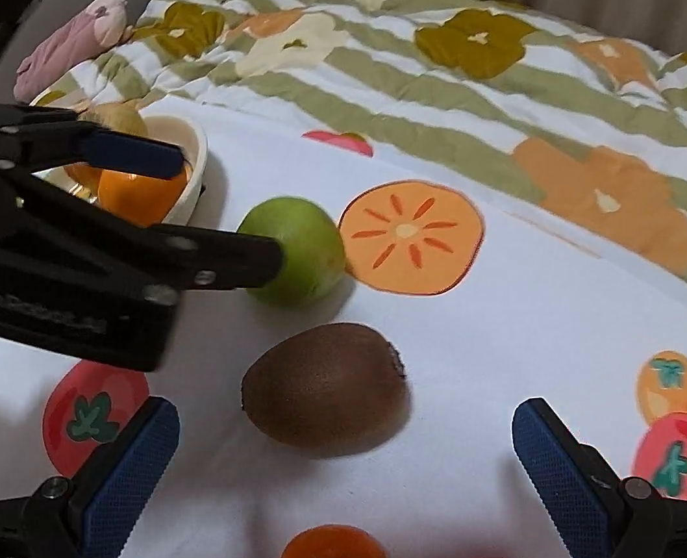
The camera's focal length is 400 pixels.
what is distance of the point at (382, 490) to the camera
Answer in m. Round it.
0.15 m
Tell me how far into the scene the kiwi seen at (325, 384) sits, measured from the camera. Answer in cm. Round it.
14 cm
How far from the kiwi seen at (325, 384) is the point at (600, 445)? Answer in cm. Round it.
13 cm
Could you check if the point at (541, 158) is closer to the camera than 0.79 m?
yes
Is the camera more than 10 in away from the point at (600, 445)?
no
